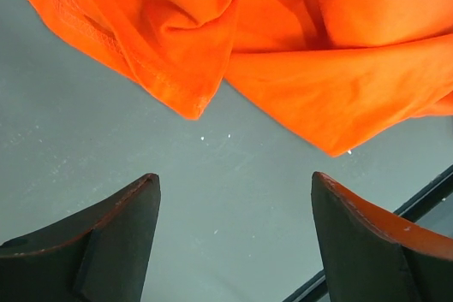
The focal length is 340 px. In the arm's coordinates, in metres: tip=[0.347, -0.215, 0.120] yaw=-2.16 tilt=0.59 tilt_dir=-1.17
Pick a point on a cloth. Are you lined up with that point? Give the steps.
Cloth: pixel (350, 35)
Going straight down, the gripper lands at: (190, 118)
Offset right in the image ≈ 0.098 m
Offset up in the image ≈ 0.053 m
Image right, in the arm's axes = (cos(yaw), sin(yaw)) = (cos(-2.16), sin(-2.16)) = (-0.556, -0.831)
Image up, in the arm's axes = (-sin(yaw), cos(yaw)) = (0.831, -0.556)
Move = offset right × image right + offset up × image up = 0.098 × (-0.556, -0.831) + 0.053 × (0.831, -0.556) = (-0.010, -0.111) m
Target = tip + move = (0.347, -0.215) + (-0.010, -0.111) = (0.337, -0.326) m
Distance to move = √((-0.010)² + (-0.111)²) = 0.111 m
Lined up (within 0.02 m)? 0.111 ≥ 0.02, so no
